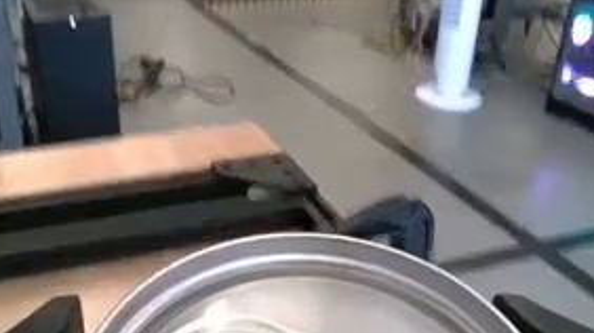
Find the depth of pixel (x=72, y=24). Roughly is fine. ~82 inches
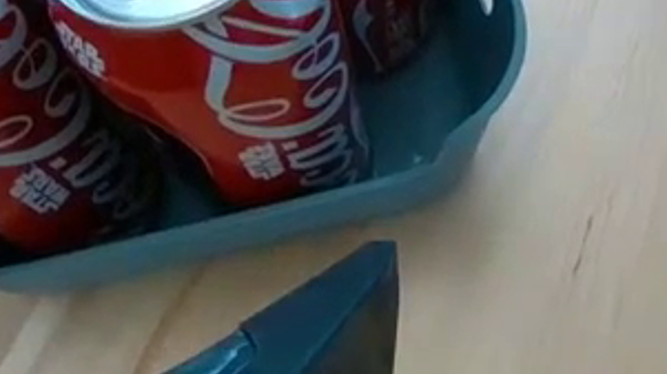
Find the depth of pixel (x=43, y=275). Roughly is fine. ~9 inches
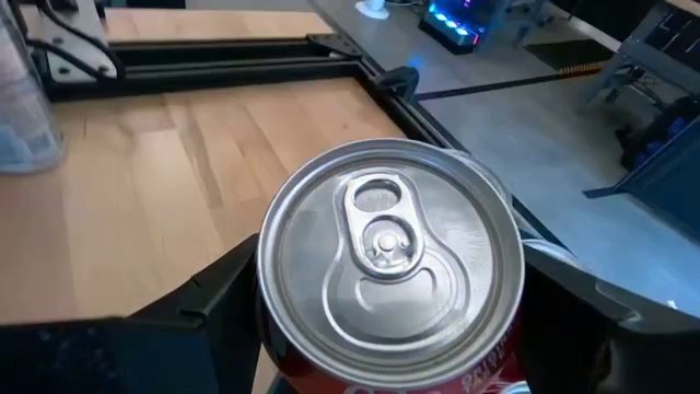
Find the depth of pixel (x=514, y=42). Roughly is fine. ~129 inches
